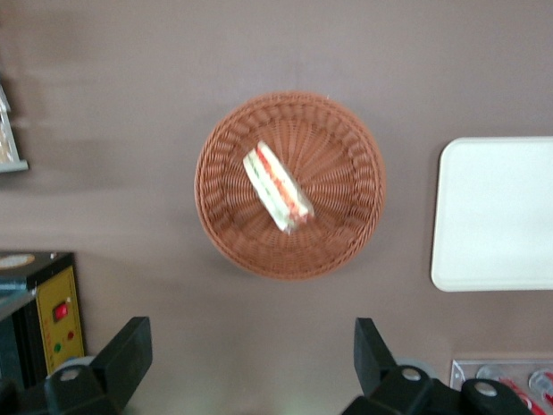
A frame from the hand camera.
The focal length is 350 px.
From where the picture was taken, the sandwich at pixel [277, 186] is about 49.5 centimetres away.
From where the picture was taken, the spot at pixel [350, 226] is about 56.9 centimetres away.
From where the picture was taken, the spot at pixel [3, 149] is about 57.0 centimetres away.
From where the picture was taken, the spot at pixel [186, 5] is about 53.9 centimetres away.
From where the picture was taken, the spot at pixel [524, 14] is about 53.1 centimetres away.
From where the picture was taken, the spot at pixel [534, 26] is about 53.3 centimetres away.
